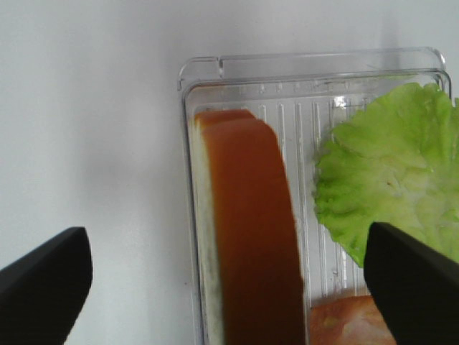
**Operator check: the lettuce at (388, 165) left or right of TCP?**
right

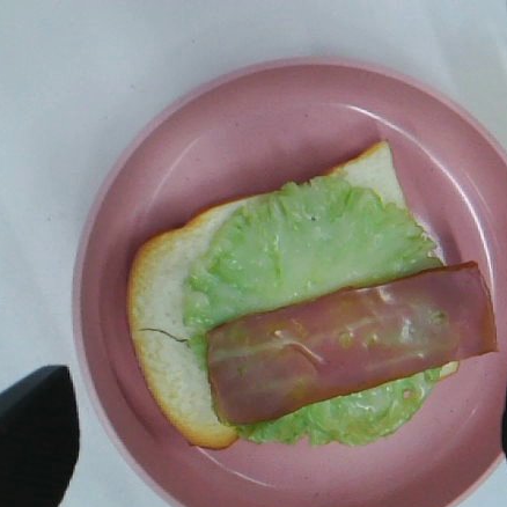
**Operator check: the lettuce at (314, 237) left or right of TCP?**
right

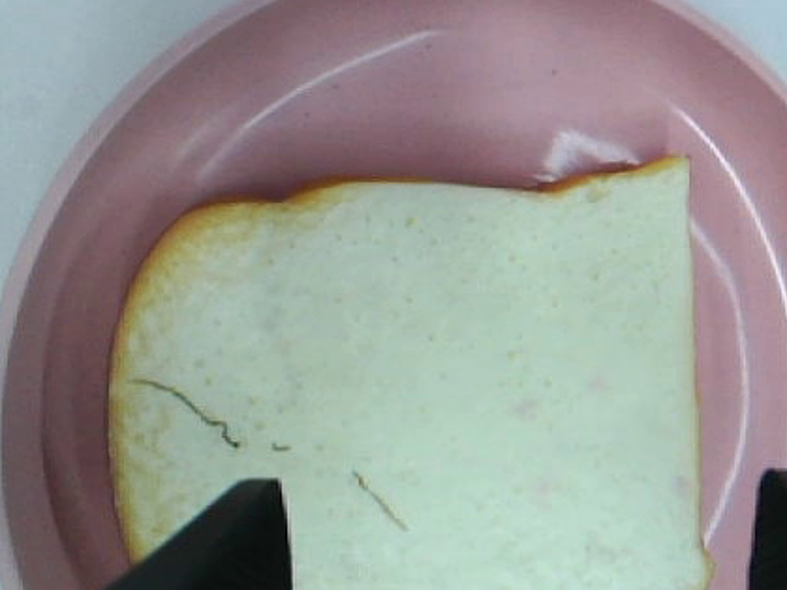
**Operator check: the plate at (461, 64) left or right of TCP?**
left

